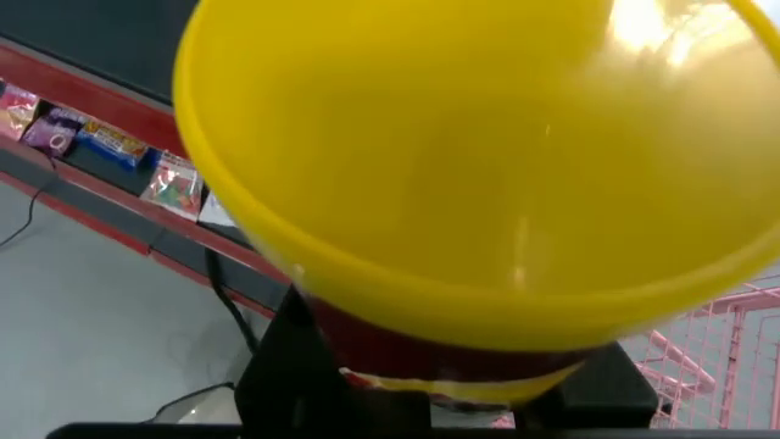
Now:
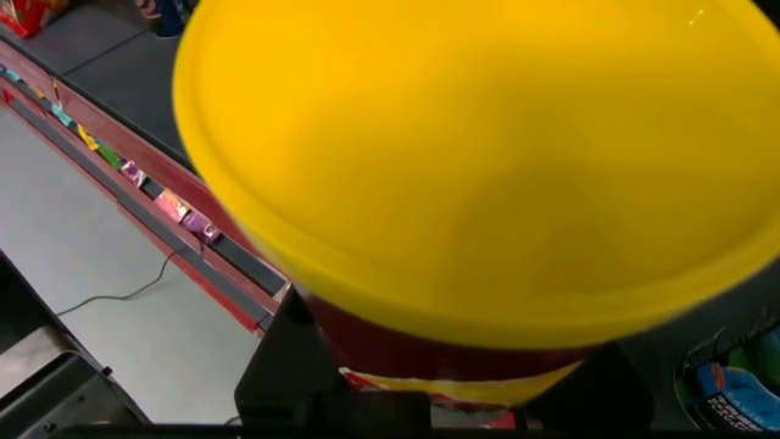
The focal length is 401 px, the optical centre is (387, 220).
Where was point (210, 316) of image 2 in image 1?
[98, 250]
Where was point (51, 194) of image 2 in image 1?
out of view
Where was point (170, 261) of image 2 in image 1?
[37, 202]
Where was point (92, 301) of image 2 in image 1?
out of view
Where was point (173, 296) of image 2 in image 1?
[51, 238]
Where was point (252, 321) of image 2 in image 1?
[144, 244]
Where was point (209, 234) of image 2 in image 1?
[56, 147]
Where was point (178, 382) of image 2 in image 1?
[76, 318]
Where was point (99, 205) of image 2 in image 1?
out of view
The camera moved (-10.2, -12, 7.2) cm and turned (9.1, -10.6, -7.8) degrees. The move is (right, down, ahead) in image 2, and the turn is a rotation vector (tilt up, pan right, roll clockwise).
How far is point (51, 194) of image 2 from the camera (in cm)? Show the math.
In image 1: out of view, so can't triangulate
Depth ~ 164.4 cm
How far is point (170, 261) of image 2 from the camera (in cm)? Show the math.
In image 1: (37, 202)
Lens distortion: small
With the camera's turn undone = (37, 202) rotated by (-9.1, 10.6, 7.8) degrees = (152, 227)
Disparity in y = 227 - 261 = -34 px
Pixels from centre = 227 - 220 = 7 px
Depth = (focal length * move down - pixels from centre * move ahead) / disparity = (401 * (-12) - 7 * 7.2) / (-34) = (-4812 - 50.4) / (-34) = -4862.4 / (-34) = 143.0 cm
